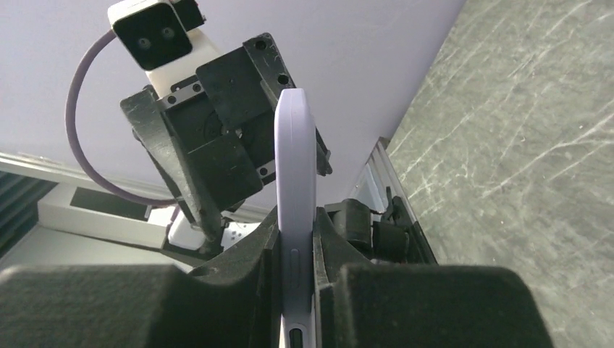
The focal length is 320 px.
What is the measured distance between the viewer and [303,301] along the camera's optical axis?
113 millimetres

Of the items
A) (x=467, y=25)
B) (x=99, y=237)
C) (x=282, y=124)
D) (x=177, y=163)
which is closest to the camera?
(x=282, y=124)

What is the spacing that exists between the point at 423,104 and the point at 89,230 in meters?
3.629

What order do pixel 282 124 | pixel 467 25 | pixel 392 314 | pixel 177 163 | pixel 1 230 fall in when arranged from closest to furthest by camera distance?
pixel 392 314 < pixel 282 124 < pixel 177 163 < pixel 467 25 < pixel 1 230

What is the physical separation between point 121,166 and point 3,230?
2.965 metres

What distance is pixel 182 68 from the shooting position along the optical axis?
23.6cm

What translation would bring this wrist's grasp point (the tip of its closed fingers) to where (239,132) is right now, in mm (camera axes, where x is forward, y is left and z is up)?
(87, 49, 49)

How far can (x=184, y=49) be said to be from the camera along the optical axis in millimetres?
233

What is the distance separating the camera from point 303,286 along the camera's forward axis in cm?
11.2

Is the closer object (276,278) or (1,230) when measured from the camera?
(276,278)

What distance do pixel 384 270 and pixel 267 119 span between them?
21.8 centimetres

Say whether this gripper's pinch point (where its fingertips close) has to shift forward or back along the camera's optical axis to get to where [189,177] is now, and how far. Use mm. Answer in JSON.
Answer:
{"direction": "forward", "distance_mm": 30}

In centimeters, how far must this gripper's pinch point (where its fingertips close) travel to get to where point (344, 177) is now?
67.2

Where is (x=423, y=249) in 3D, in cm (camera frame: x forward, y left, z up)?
(49.0, -17.3, -12.1)

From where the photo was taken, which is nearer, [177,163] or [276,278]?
[276,278]

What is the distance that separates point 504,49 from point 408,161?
0.804 ft

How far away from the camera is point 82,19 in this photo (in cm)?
57.6

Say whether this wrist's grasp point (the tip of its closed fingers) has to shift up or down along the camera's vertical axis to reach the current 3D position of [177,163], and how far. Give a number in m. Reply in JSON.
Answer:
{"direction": "up", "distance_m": 0.024}

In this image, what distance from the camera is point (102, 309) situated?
0.102ft

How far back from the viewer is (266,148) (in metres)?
0.246

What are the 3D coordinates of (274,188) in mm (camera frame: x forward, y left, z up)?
(822, 101, -41)

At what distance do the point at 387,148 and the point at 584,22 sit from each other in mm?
432

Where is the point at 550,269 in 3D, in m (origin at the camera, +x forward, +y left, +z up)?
(0.299, -0.229, -0.093)

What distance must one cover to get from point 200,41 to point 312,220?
19.3 cm

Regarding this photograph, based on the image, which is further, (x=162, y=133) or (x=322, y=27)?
(x=322, y=27)

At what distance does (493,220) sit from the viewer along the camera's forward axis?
37.8 cm

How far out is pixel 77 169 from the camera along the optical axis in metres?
0.752
